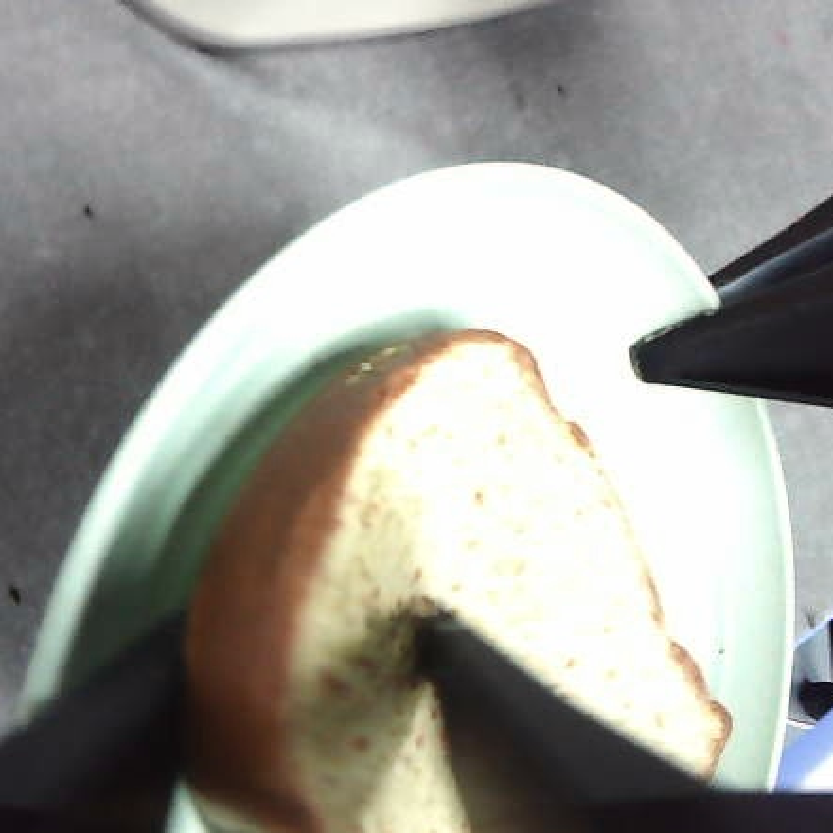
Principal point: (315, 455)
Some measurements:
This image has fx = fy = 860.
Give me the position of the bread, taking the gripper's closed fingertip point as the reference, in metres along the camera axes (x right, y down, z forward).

(0.017, -0.023, -0.005)

